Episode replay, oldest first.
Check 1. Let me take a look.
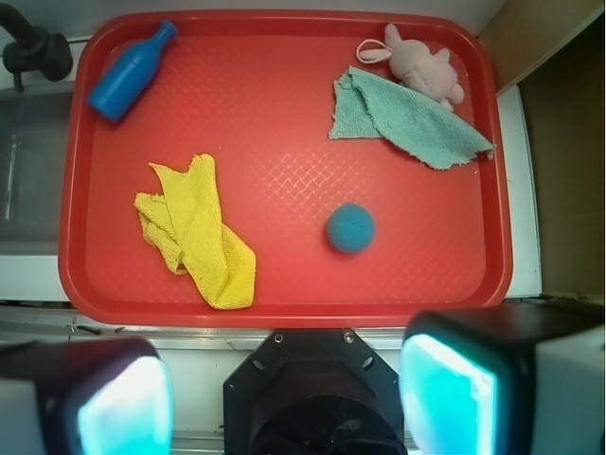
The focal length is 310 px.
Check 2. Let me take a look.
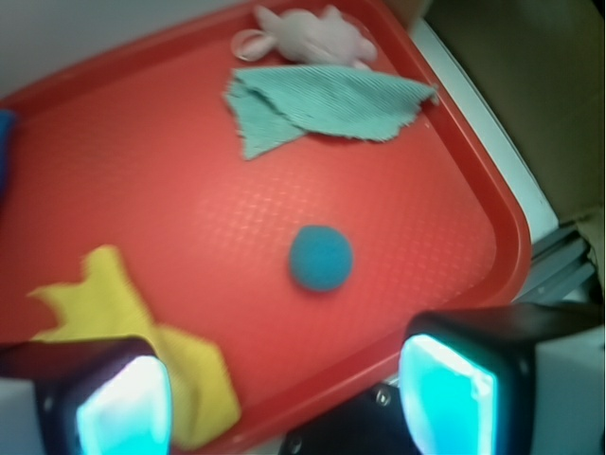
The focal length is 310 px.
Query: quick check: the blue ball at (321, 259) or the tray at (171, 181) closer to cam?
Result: blue ball
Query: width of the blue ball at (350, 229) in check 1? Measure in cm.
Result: 4.0
